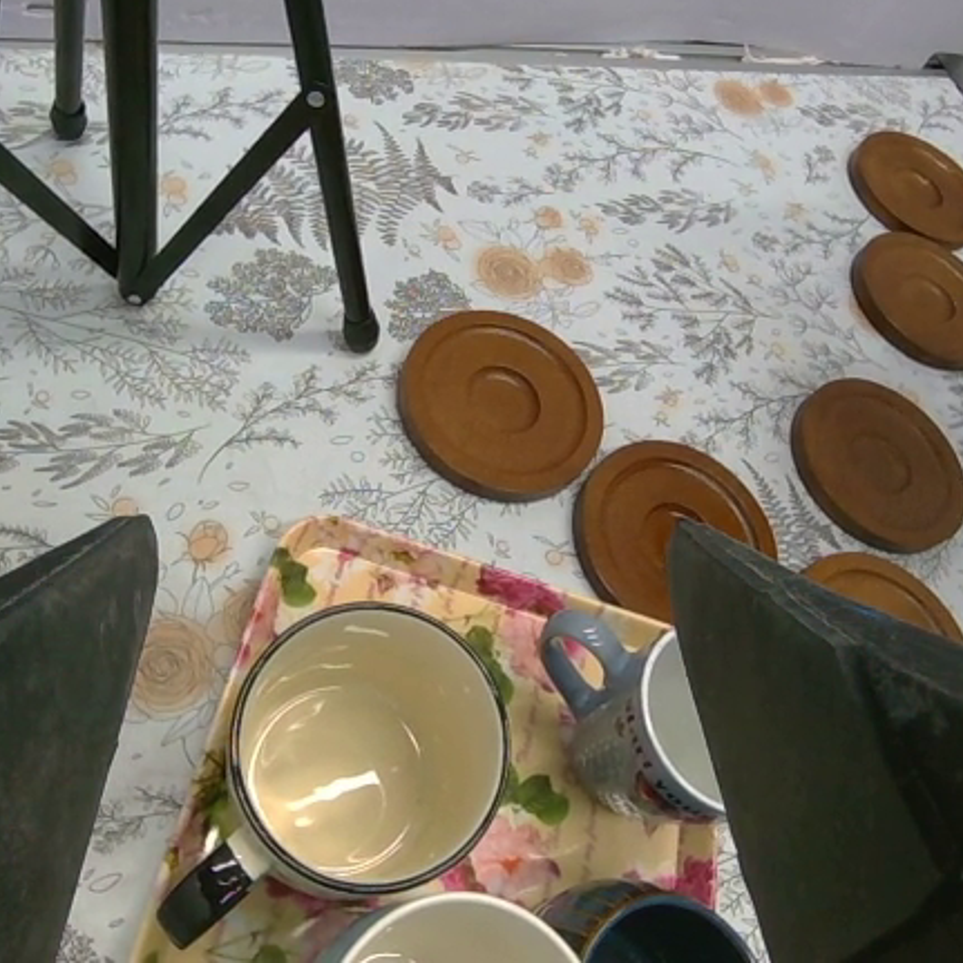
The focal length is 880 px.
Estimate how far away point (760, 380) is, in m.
0.522
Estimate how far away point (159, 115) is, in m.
0.501
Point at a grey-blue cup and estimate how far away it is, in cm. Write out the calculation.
Pixel: (640, 751)
Endpoints: (602, 621), (657, 817)
Size in pixels = sqrt((657 - 602)**2 + (817 - 621)**2) = 204 px
True size ~ 7.3 cm
Depth = focal length * true size / size in pixels = 880 * 7.3 / 204 = 31.5 cm
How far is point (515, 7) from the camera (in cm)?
62.0
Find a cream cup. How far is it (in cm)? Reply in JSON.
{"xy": [365, 771], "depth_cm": 34.7}
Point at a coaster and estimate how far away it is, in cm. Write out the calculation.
Pixel: (499, 405)
Endpoints: (405, 359), (593, 453)
Size in pixels = sqrt((593 - 405)**2 + (453 - 359)**2) = 210 px
True size ~ 10.7 cm
Depth = focal length * true size / size in pixels = 880 * 10.7 / 210 = 44.8 cm
